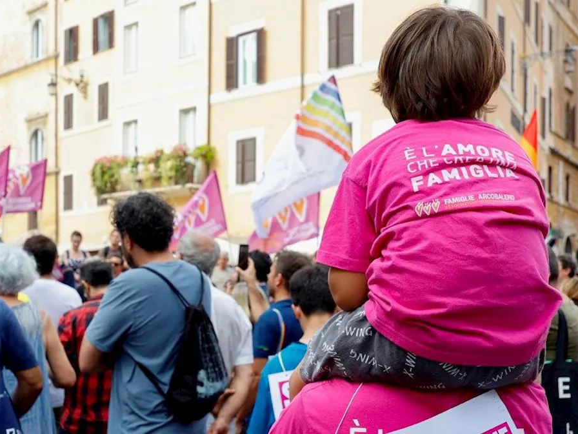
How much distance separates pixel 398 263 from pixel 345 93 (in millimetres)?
19583

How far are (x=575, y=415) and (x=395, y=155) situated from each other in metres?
3.51

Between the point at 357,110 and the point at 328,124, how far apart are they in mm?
10999

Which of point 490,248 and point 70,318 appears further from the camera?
point 70,318

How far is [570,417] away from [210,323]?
216 cm

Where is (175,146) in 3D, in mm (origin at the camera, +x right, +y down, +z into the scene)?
(-2990, -1852, 23793)

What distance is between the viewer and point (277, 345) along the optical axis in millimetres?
5583

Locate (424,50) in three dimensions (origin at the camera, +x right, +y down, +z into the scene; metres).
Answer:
(0.30, -0.37, 1.98)

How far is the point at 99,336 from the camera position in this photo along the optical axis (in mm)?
4009

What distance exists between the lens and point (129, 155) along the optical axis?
25.5m

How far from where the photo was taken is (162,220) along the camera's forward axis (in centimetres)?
431

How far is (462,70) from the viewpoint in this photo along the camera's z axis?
1982mm

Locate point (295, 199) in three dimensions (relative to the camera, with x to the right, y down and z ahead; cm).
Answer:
(7, -18, 952)

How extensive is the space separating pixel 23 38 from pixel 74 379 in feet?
88.2

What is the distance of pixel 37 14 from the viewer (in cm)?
2902

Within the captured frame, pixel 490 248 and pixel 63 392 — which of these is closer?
pixel 490 248

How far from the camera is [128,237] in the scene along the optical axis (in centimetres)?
430

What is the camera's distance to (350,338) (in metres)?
1.93

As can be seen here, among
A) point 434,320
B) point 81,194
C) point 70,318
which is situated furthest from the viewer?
point 81,194

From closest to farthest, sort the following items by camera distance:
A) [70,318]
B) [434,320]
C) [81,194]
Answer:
[434,320]
[70,318]
[81,194]

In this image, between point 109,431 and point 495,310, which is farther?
point 109,431

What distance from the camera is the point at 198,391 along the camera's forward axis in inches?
160

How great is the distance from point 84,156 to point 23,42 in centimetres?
504
